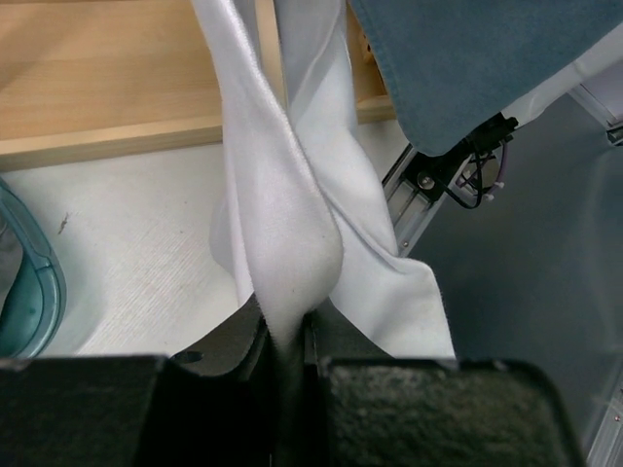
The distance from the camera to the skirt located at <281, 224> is 0.101 m.
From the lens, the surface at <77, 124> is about 0.485 m away.
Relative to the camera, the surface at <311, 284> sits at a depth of 0.100 m.
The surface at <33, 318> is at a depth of 0.384 m.
